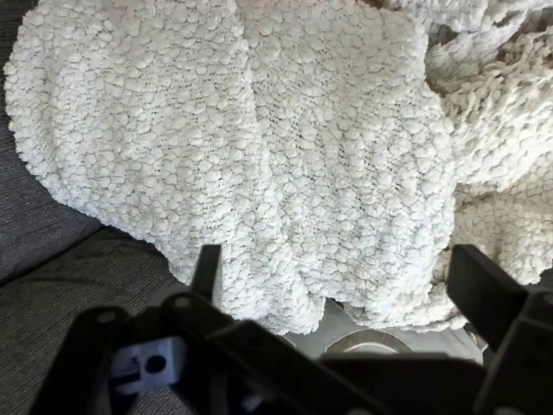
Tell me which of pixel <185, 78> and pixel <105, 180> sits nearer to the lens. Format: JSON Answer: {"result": "pixel <185, 78>"}
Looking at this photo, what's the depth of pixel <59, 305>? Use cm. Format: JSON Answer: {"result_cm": 42.7}
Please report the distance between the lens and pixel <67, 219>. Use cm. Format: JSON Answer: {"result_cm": 45.7}
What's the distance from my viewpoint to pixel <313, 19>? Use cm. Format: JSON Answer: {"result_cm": 31.2}
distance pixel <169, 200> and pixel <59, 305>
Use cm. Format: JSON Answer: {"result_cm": 19.9}
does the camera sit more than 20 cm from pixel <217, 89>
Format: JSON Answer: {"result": true}
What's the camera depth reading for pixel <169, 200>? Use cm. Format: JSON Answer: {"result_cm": 33.5}
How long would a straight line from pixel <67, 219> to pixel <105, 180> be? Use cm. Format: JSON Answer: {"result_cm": 12.8}
